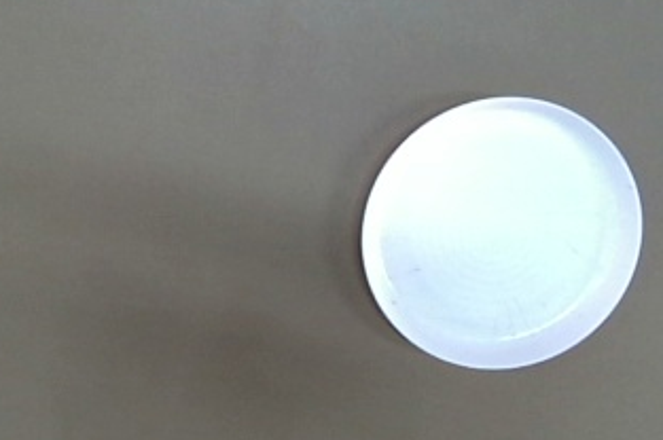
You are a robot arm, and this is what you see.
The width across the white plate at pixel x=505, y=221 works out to 185 mm.
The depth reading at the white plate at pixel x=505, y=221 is 553 mm.
